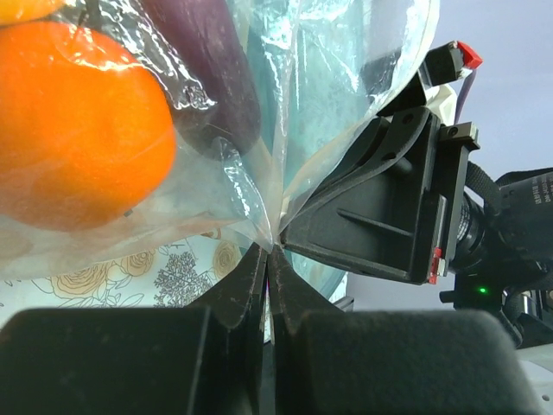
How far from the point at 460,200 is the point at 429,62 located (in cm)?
9.3

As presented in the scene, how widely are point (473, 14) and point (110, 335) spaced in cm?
92.5

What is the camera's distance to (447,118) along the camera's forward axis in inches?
8.58

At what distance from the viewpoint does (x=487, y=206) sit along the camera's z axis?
8.79 inches

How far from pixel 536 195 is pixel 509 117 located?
1.925 feet

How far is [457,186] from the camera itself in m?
0.188

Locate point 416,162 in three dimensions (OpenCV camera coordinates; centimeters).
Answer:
(8.3, -2.7, 19.2)

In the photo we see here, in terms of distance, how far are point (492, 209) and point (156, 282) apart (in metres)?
0.238

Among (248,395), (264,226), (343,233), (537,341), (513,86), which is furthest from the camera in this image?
(513,86)

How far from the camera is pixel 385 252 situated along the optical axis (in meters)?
0.185

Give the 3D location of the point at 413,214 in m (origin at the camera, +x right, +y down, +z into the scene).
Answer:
(0.078, 0.002, 0.184)

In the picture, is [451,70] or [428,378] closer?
[428,378]

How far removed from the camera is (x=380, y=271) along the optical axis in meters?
0.172

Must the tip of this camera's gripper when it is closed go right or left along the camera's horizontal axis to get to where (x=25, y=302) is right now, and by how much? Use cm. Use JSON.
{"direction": "left", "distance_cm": 12.1}

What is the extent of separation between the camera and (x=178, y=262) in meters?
0.266

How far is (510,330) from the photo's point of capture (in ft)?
0.810

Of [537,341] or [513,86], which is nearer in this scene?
[537,341]

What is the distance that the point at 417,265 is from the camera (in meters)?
0.178

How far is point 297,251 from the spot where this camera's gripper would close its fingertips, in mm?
17

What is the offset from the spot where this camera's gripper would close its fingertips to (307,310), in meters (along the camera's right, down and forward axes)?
(0.010, 0.005, -0.072)

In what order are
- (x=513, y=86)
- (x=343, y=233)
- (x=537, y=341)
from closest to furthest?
(x=343, y=233) < (x=537, y=341) < (x=513, y=86)

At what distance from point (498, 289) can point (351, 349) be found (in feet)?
0.916

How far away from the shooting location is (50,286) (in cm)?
17.9

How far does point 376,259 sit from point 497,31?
0.768m

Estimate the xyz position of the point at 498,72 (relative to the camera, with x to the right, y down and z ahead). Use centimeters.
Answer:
(47.1, -28.4, 68.7)

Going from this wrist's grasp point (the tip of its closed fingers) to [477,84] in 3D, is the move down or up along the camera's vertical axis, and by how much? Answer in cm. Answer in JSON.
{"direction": "up", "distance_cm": 28.3}
